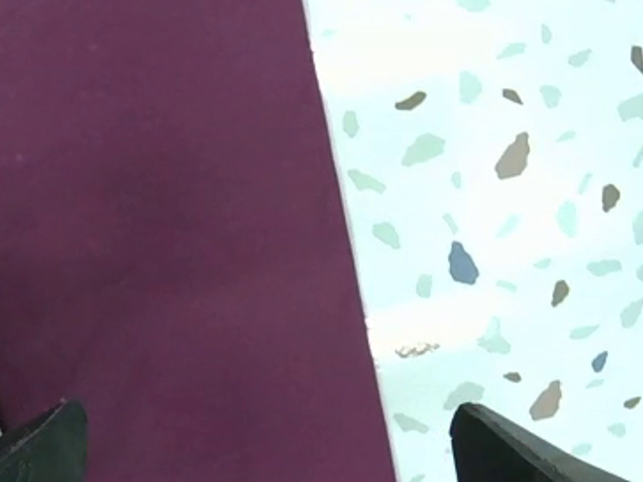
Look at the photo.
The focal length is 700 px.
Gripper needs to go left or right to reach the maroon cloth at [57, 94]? left
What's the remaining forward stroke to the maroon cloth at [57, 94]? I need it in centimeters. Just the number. 19.4
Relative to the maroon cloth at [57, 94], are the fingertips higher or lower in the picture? lower
